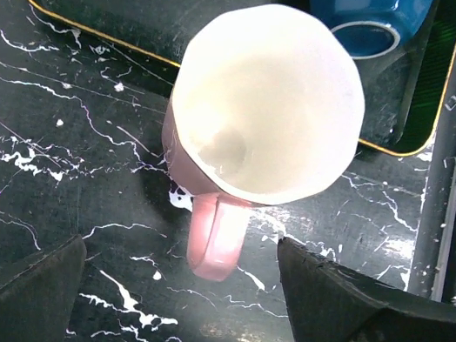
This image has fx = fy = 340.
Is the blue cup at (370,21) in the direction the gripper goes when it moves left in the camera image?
no

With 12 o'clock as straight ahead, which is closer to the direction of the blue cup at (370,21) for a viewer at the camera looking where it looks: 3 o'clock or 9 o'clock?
3 o'clock

